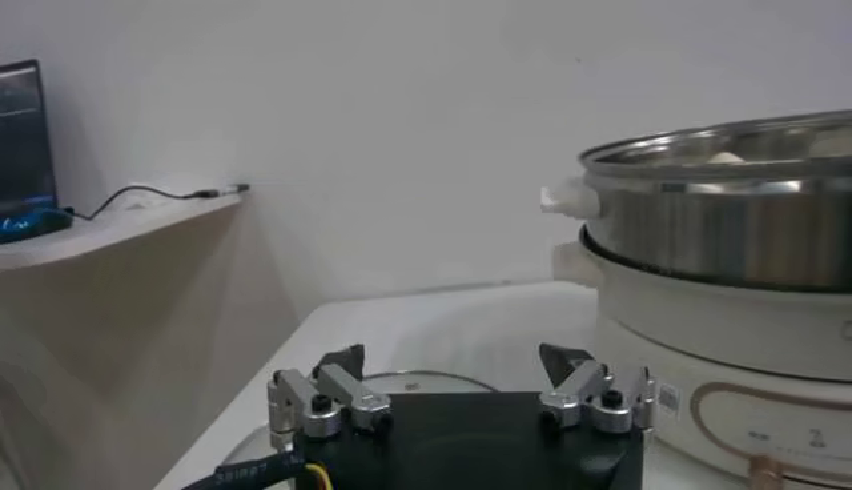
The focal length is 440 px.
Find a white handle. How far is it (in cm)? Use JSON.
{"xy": [573, 200], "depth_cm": 34.4}
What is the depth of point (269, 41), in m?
0.644
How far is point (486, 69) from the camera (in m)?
0.620
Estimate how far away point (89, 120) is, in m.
0.710
